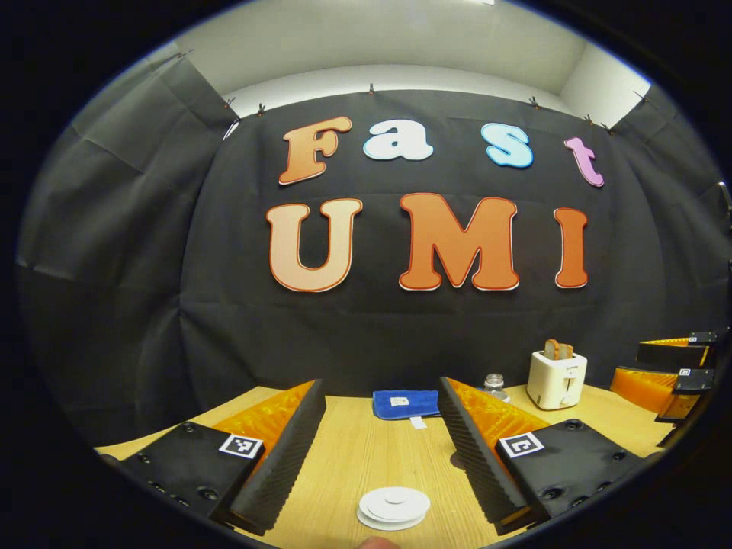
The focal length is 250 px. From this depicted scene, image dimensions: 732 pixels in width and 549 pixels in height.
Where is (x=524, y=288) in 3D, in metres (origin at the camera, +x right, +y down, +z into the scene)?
(0.458, 0.045, 0.601)

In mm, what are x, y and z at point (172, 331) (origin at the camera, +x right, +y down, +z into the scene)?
(-651, 208, 606)

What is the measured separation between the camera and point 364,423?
52.9 centimetres

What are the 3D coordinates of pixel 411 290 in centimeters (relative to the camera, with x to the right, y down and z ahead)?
(12.7, 5.2, 67.5)

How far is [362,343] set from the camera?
68.5 cm

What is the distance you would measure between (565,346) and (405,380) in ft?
1.590

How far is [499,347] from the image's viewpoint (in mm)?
614

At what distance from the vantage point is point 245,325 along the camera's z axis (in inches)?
28.29

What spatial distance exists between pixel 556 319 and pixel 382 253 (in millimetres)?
589

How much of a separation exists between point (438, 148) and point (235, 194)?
0.746 metres

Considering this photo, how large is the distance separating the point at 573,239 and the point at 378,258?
0.626m

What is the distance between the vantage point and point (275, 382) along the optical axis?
0.705 metres

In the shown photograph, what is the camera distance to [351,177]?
2.416 feet

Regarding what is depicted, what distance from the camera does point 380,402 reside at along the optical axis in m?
0.623

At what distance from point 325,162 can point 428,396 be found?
92.7 centimetres

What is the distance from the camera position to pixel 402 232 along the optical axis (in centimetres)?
68.8

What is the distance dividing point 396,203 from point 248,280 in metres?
0.543

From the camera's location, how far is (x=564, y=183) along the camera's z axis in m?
0.583
